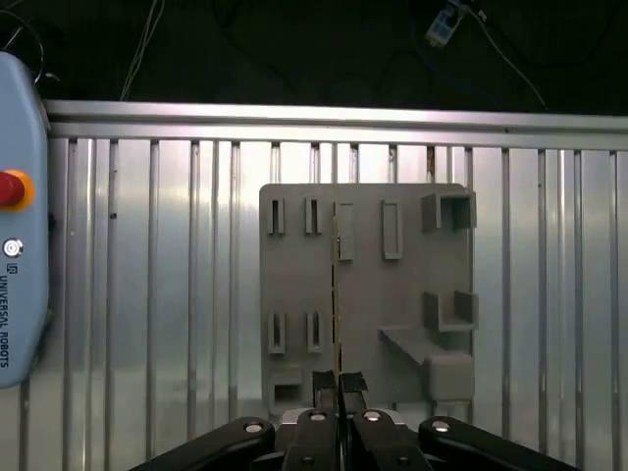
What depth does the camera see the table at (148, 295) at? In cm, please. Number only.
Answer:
38.0
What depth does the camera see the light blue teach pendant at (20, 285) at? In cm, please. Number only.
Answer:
33.4
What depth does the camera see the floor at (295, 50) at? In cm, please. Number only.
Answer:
122.1
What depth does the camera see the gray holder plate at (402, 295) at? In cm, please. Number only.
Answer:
38.6
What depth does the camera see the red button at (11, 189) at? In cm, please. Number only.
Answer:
31.8
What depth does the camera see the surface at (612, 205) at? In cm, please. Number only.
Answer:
40.8
